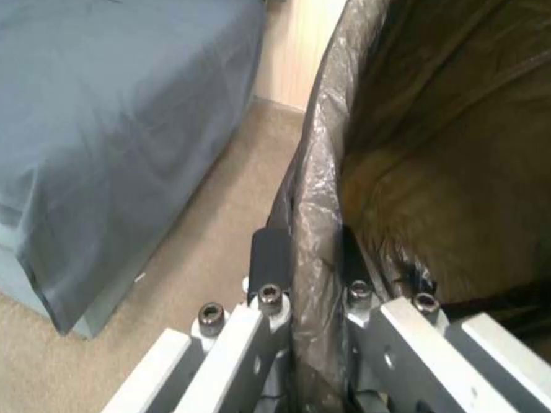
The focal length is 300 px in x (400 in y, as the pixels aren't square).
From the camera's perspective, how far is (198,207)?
28.70 inches

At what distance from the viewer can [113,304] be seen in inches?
20.94

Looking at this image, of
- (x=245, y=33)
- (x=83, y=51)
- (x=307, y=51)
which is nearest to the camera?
(x=83, y=51)

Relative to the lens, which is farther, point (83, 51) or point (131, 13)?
point (131, 13)

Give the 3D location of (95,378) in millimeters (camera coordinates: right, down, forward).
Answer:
(-284, 204, 475)

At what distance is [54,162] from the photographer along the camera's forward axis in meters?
0.328

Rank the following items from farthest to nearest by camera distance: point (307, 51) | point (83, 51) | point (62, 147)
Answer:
point (307, 51)
point (83, 51)
point (62, 147)

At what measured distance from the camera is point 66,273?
1.180 ft

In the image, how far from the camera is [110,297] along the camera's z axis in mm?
516

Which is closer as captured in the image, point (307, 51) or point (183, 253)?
point (183, 253)

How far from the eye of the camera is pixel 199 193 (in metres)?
0.761

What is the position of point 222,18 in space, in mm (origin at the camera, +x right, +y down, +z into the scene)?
(-113, -302, 660)

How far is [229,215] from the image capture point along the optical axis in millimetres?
724

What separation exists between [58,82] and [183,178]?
215mm

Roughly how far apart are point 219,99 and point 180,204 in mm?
191

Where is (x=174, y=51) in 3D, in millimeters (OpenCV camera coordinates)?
(-173, -199, 526)

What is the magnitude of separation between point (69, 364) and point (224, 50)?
515mm

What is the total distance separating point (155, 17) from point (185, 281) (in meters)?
0.397

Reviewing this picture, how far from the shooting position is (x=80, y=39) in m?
0.506

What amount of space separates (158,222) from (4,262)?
0.224 m

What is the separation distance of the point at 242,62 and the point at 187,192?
0.976 ft

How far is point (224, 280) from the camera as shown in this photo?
2.001 ft

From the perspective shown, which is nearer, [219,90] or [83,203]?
[83,203]
